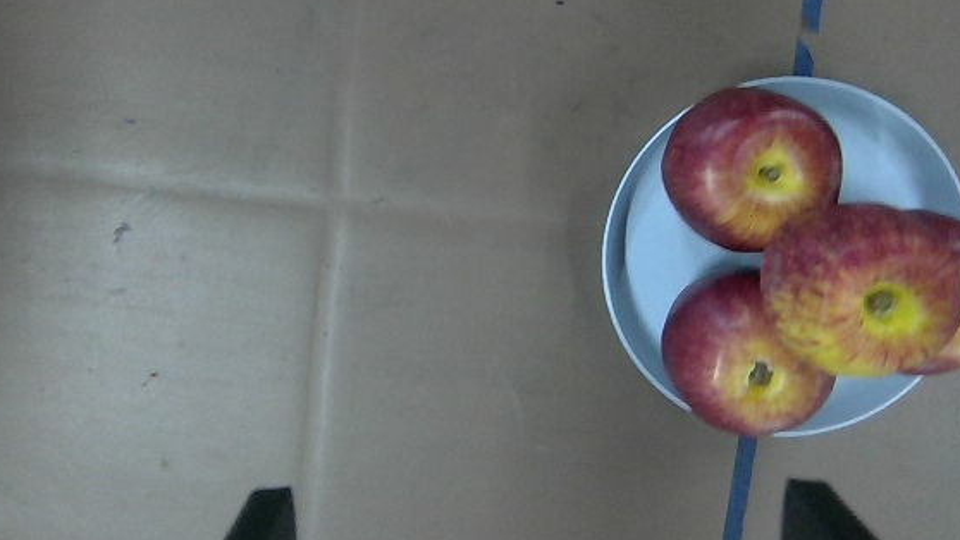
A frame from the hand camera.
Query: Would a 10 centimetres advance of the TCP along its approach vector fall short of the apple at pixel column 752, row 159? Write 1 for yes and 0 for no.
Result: 1
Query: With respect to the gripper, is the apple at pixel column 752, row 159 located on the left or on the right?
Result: right
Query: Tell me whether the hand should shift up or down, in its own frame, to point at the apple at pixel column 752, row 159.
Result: up
